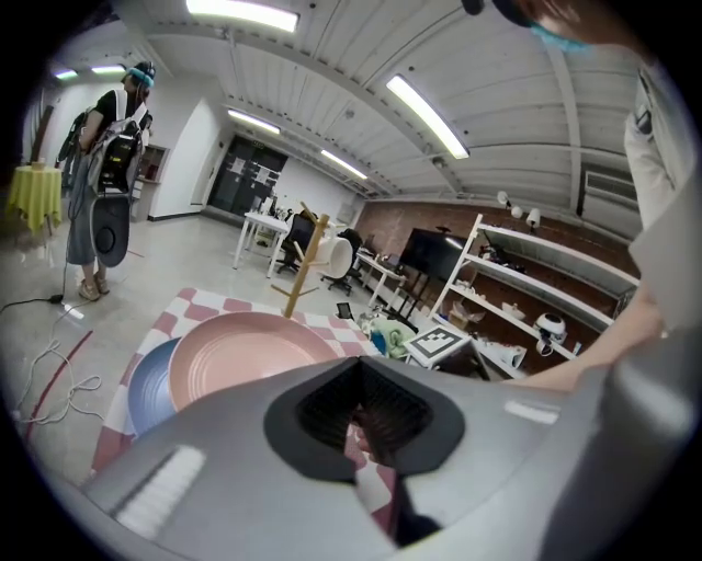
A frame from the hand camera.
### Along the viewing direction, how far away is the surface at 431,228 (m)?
3.167 meters

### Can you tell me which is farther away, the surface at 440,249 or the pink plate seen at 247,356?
The surface at 440,249

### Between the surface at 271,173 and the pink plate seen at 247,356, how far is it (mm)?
5769 millimeters

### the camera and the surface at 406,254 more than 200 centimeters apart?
Yes

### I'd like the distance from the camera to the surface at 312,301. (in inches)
89.4 inches

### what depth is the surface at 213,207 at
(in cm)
391.1 centimeters

